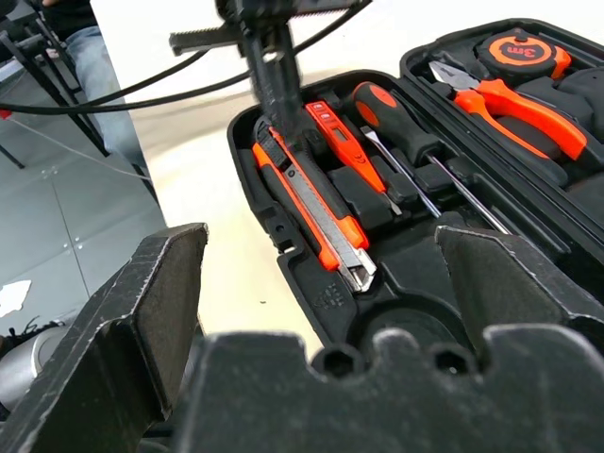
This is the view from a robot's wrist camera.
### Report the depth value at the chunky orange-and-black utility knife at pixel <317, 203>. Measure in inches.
The chunky orange-and-black utility knife at pixel <317, 203> sits 8.9 inches from the camera.

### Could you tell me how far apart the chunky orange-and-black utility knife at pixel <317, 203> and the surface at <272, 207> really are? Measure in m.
A straight line from the chunky orange-and-black utility knife at pixel <317, 203> to the surface at <272, 207> would be 0.027 meters long.

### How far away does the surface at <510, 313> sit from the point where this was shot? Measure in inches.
Measured from the camera, the surface at <510, 313> is 2.8 inches away.

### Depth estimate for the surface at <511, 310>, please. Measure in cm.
The estimated depth of the surface at <511, 310> from the camera is 7.0 centimeters.

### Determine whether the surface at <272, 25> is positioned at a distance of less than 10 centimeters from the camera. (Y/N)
N

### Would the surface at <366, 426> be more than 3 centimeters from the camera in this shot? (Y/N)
Y

